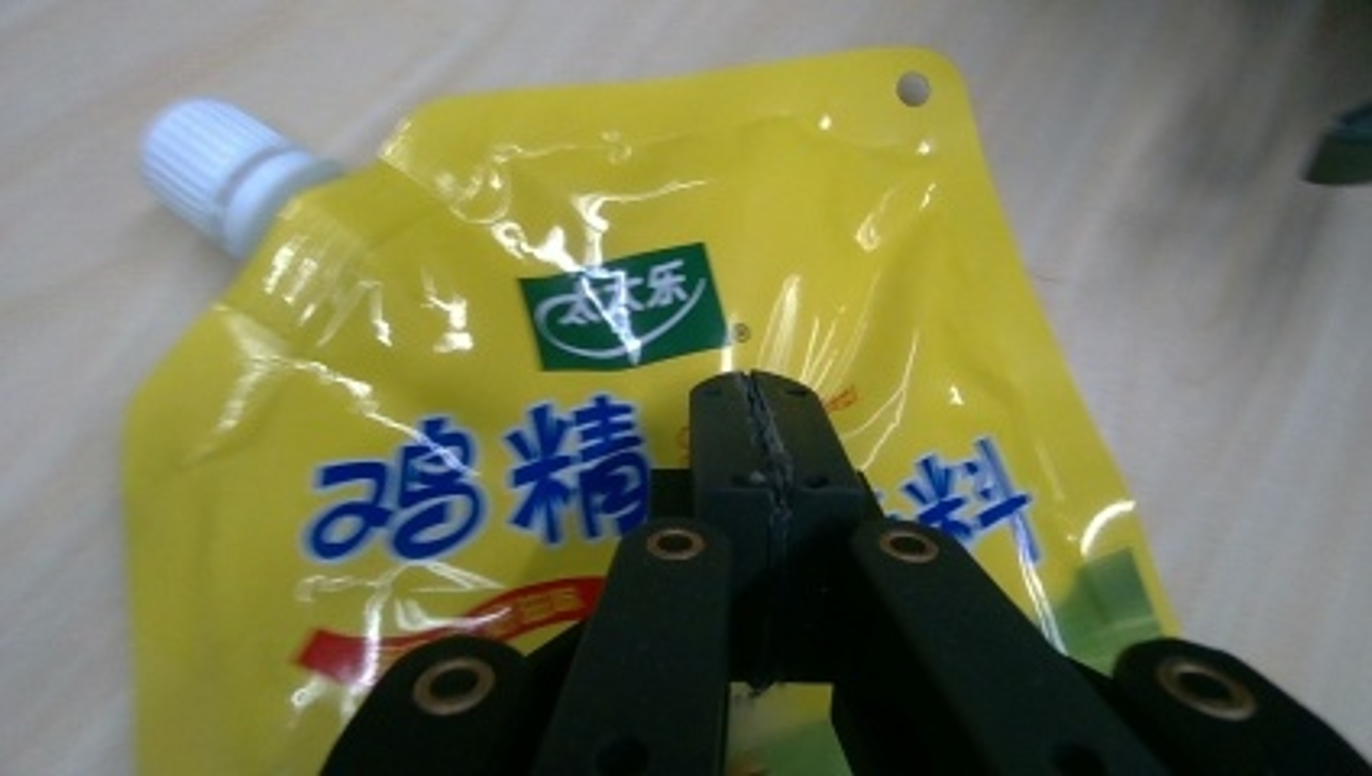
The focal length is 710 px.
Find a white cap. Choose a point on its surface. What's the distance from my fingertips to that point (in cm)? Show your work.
Where the fingertips would meet: pixel (746, 434), depth ≈ 11.4 cm
White cap: pixel (208, 160), depth ≈ 10.7 cm
Forward = object depth − fingertip depth = 10.7 − 11.4 = -0.7 cm
Right of the fingertips ≈ -8.3 cm
Down from the fingertips ≈ -4.3 cm
Straight-line distance = √(forward² + right² + down²) = √((-0.7)² + (-8.3)² + (-4.3)²) = 9.4 cm
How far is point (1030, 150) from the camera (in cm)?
15.0
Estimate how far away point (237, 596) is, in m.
0.082
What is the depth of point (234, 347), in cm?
9.0
